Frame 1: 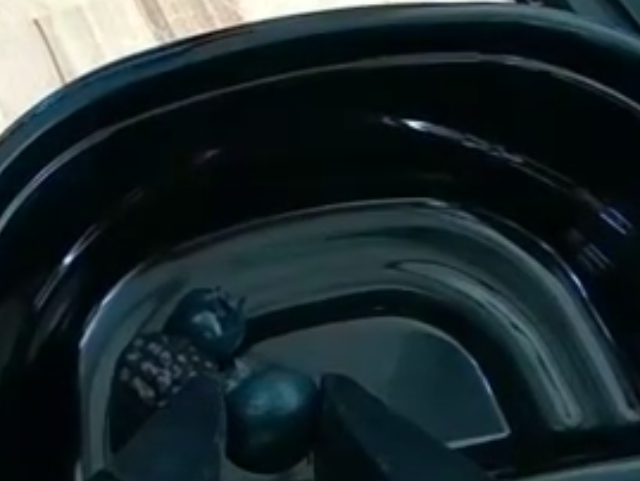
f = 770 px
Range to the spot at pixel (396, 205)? By my estimate, the spot at pixel (396, 205) is 165 mm from the camera.
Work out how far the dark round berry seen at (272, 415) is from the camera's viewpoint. From the lens, the dark round berry seen at (272, 415) is about 97 mm away.
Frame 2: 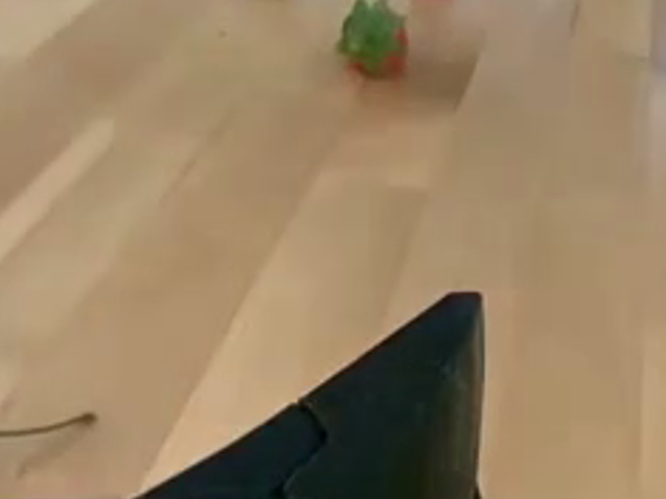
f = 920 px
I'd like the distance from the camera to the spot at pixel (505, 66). The spot at pixel (505, 66) appears at a camera distance of 474 mm.
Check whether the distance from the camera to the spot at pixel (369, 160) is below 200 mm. no
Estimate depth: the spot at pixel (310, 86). Relative to the camera, the spot at pixel (310, 86) sits at a depth of 440 mm.
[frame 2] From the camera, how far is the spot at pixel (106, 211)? The estimated depth of the spot at pixel (106, 211) from the camera is 361 mm.
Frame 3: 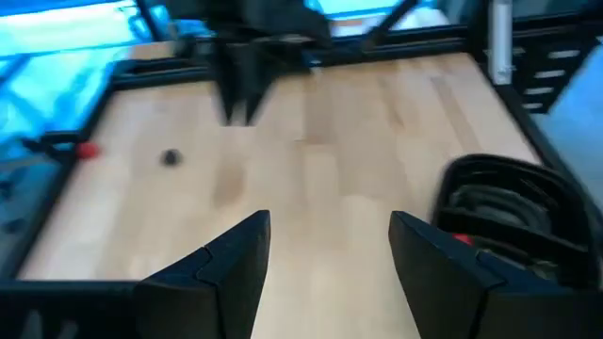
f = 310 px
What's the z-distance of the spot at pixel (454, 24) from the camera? Looking through the camera, the spot at pixel (454, 24) is about 590 mm away.
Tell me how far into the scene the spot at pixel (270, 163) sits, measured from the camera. Relative to the camera, the spot at pixel (270, 163) sits at a depth of 470 mm.
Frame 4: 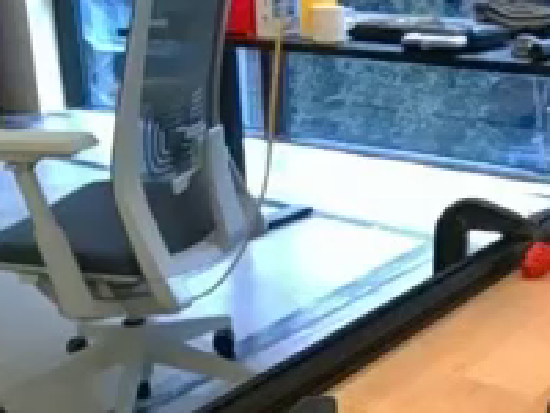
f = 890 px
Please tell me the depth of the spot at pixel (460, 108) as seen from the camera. The range from the camera to the spot at pixel (460, 108) is 3817 mm.
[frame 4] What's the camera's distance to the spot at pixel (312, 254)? From where the picture was taken, the spot at pixel (312, 254) is about 3194 mm away.
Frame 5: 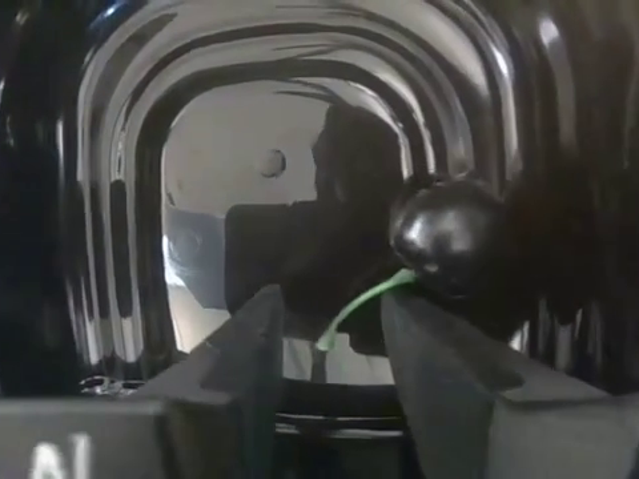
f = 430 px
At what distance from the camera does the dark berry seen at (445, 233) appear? From where the picture was taken, the dark berry seen at (445, 233) is about 102 mm away.
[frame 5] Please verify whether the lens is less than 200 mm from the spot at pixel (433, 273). yes
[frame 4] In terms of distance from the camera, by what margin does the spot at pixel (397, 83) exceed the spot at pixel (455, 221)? Measured from the camera, the spot at pixel (397, 83) sits behind the spot at pixel (455, 221) by 3237 mm.
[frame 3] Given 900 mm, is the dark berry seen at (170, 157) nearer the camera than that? yes
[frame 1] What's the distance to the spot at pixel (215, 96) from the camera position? The camera sees the spot at pixel (215, 96) at a depth of 139 mm.
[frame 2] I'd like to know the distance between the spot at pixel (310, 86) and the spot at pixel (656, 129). A string stretched from the spot at pixel (310, 86) to the spot at pixel (656, 129) would measure 173 mm.
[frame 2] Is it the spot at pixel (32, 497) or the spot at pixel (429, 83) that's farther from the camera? Out of the spot at pixel (32, 497) and the spot at pixel (429, 83), the one further from the camera is the spot at pixel (429, 83).
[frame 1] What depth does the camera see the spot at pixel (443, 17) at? By my estimate, the spot at pixel (443, 17) is 143 mm from the camera.
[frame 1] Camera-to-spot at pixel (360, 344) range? The spot at pixel (360, 344) appears at a camera distance of 159 mm.
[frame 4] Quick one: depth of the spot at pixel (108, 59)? The spot at pixel (108, 59) lies at roughly 4692 mm from the camera.
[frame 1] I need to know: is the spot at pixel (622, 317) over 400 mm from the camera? no
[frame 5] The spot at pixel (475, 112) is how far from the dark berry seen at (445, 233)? Taking depth into account, the dark berry seen at (445, 233) and the spot at pixel (475, 112) are 35 mm apart.
